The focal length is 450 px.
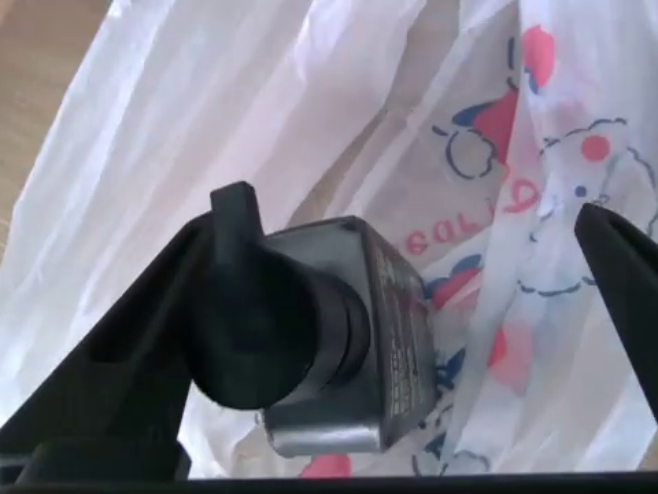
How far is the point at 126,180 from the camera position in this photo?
190 millimetres

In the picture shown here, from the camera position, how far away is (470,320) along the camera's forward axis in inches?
7.57

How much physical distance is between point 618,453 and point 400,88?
0.183 meters

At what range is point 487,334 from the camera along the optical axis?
0.185m

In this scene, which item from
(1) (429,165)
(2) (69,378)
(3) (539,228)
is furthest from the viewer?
(1) (429,165)

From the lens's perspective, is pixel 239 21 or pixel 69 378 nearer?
pixel 69 378

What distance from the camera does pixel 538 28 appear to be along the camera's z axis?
7.18 inches

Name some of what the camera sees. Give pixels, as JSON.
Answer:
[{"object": "grey carton", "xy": [336, 343]}]

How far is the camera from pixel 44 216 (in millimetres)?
177

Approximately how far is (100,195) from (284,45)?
10.5 cm

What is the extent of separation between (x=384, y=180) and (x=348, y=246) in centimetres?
12.8

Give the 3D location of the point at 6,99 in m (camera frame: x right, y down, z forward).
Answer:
(-0.274, -0.126, 0.399)

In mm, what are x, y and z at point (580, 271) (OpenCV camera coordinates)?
(96, 9, 164)

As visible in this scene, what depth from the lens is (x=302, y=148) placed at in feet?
0.745

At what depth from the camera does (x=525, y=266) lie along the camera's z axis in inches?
7.12

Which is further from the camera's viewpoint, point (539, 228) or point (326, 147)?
point (326, 147)

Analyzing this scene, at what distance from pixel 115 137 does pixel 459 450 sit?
184 mm

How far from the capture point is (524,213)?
18.8 centimetres
